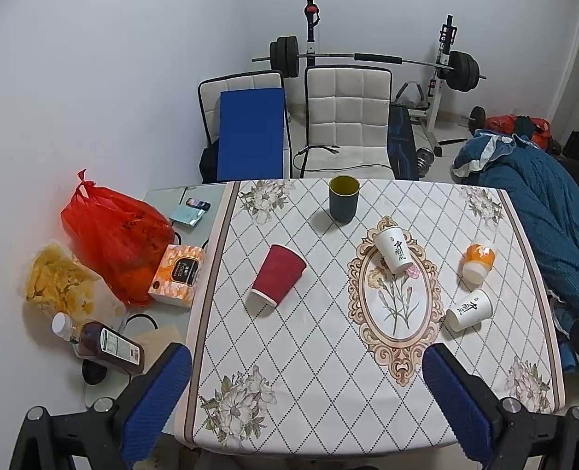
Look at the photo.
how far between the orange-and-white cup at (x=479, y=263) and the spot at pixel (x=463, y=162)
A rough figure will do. 1.44 m
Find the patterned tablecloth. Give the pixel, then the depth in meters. (x=304, y=355), 0.51 m
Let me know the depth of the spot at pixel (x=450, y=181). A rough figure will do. 1.75 m
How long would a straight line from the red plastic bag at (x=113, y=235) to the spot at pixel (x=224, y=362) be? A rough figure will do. 0.36 m
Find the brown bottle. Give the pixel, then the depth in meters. (x=113, y=348), 0.43 m
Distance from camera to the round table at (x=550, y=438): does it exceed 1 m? not visible
